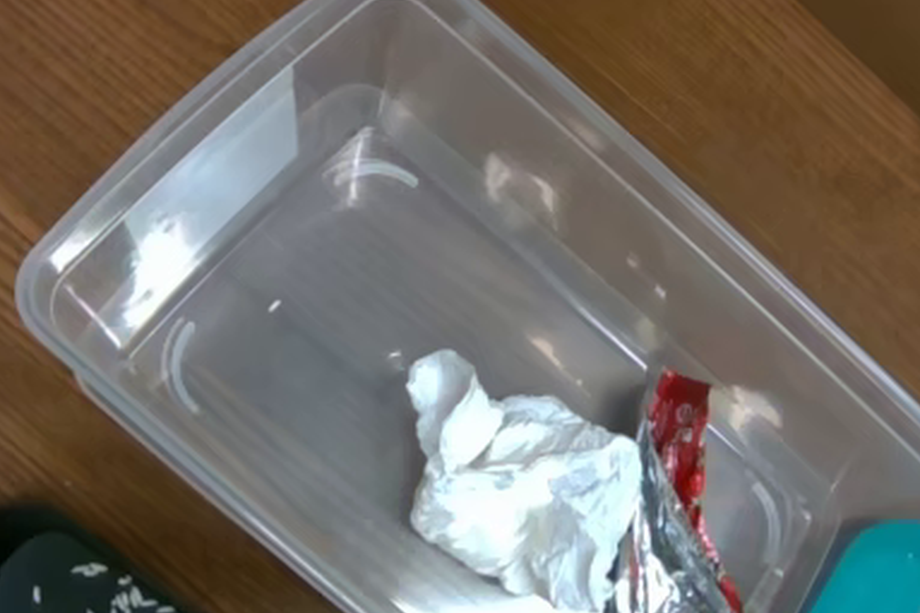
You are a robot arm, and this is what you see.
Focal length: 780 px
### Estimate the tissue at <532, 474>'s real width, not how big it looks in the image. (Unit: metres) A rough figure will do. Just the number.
0.09

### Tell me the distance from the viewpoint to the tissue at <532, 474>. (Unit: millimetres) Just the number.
316

